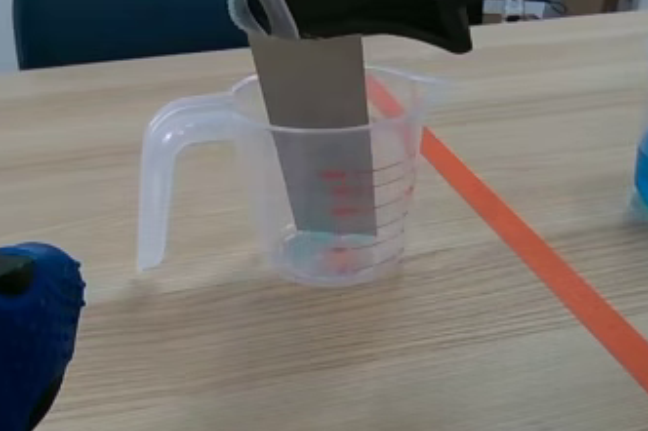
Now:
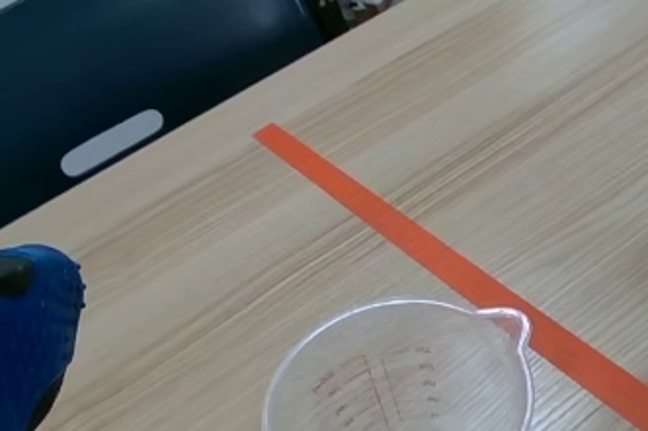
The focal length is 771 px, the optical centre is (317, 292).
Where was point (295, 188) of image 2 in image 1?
hidden
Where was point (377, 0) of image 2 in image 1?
hidden
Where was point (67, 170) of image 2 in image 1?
hidden
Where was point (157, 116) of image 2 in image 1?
hidden
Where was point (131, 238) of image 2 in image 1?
[207, 86]
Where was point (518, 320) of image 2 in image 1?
[441, 92]
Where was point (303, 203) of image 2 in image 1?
hidden
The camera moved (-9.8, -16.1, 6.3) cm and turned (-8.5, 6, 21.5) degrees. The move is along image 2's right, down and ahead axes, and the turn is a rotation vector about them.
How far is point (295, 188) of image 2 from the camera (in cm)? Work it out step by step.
Same point in image 1: hidden, so can't triangulate
Depth ≈ 50.7 cm
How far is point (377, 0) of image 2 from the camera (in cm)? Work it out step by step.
Same point in image 1: hidden, so can't triangulate
Depth ≈ 209.9 cm
